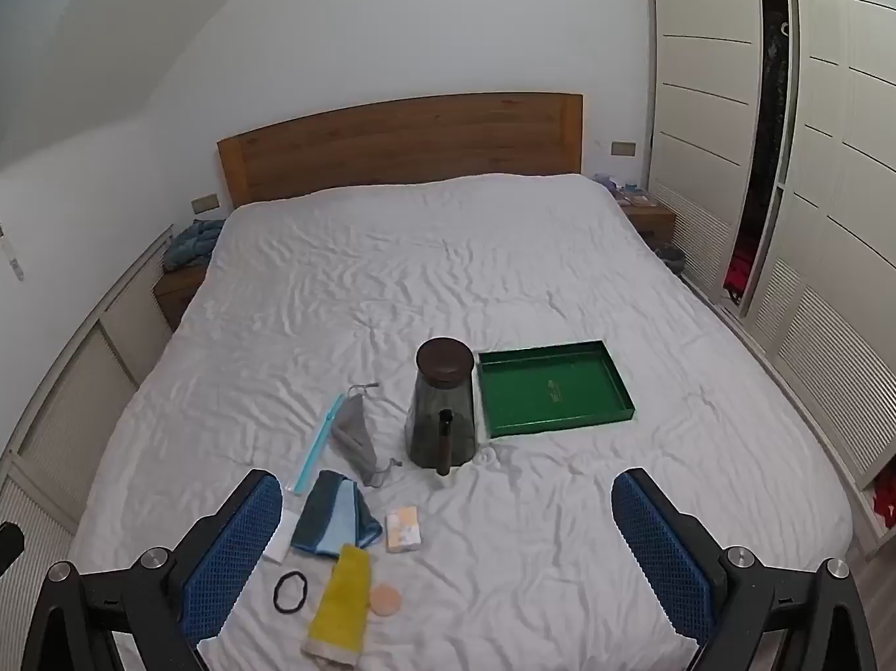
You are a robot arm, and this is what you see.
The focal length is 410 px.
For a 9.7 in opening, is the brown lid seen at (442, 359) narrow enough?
yes
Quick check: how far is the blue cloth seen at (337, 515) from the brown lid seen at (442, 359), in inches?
14.2 in
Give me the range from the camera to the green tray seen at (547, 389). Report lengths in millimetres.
995 mm
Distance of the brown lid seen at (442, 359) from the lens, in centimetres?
72.5 cm
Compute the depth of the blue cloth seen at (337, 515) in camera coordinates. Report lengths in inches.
28.3 in
